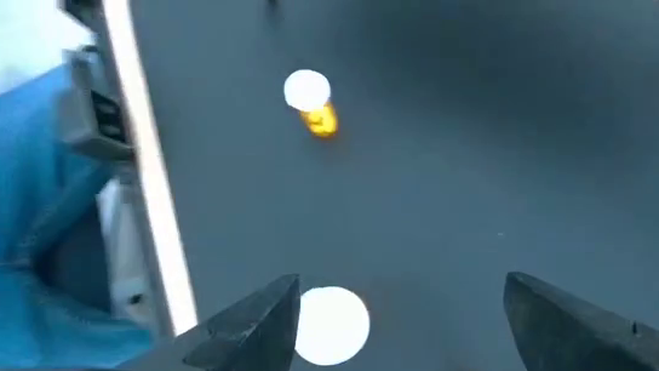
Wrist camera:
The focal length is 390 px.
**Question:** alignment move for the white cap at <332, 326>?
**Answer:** 29 millimeters left / 85 millimeters down

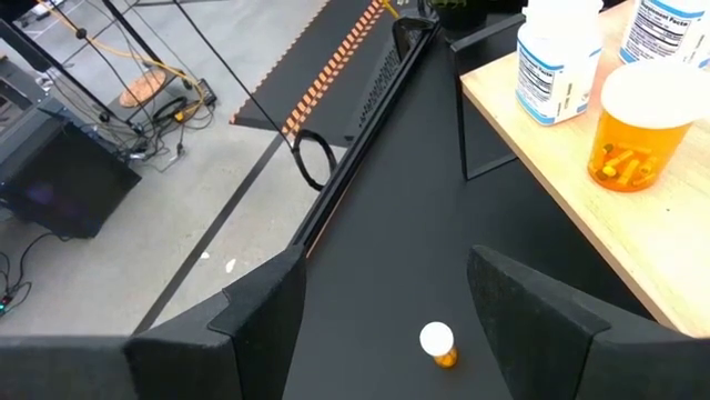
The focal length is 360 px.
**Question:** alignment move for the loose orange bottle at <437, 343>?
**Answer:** 54 millimeters right / 150 millimeters down

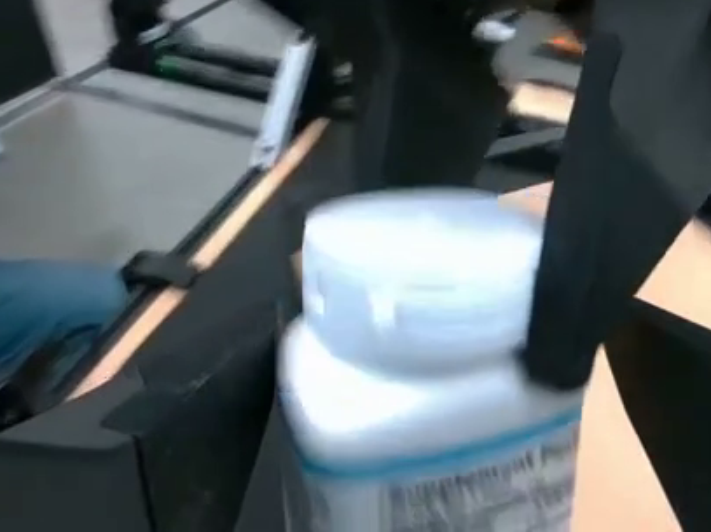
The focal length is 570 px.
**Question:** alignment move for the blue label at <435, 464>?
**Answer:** 4 millimeters left / 6 millimeters down

